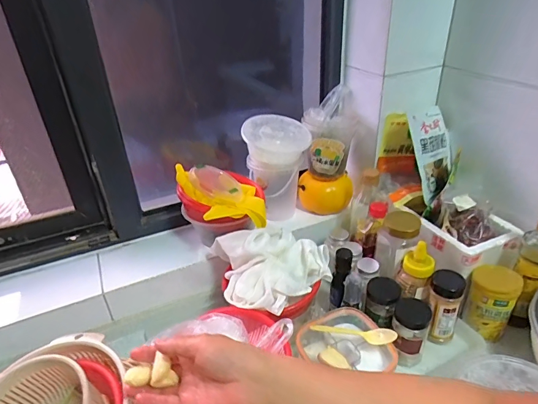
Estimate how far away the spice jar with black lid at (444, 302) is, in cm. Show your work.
Edges: (451, 270), (433, 342)
True size across the view ≈ 13.4 cm
Apparent size = √((451 − 433)² + (342 − 270)²) = 74 px
Focal length ≈ 380 px
Depth = focal length × true size / apparent size = 380 × 13.4 / 74 = 68.8 cm
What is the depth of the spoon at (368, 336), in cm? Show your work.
Edges: (310, 329), (397, 334)
True size across the view ≈ 14.1 cm
Apparent size = √((397 − 310)² + (334 − 329)²) = 87 px
Depth = focal length × true size / apparent size = 380 × 14.1 / 87 = 61.6 cm
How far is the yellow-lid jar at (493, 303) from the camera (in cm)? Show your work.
Edges: (514, 271), (484, 339)
True size across the view ≈ 13.6 cm
Apparent size = √((514 − 484)² + (339 − 271)²) = 74 px
Depth = focal length × true size / apparent size = 380 × 13.6 / 74 = 69.8 cm
